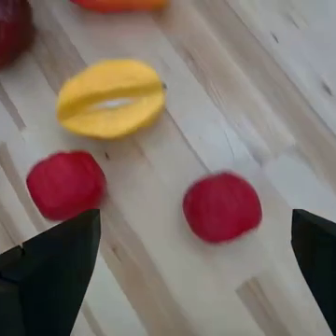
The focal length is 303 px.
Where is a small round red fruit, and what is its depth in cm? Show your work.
Location: (222, 207)
Edge pixels: (188, 223), (253, 190)
Size in the image = √((253 - 188)² + (223 - 190)²) = 73 px
True size ≈ 5.9 cm
Depth = focal length × true size / size in the image = 303 × 5.9 / 73 = 24.5 cm
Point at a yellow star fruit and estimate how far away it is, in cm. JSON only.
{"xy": [112, 97], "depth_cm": 26.9}
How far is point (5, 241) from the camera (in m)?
0.303
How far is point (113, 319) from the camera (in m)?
0.284
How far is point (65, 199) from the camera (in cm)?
25.0
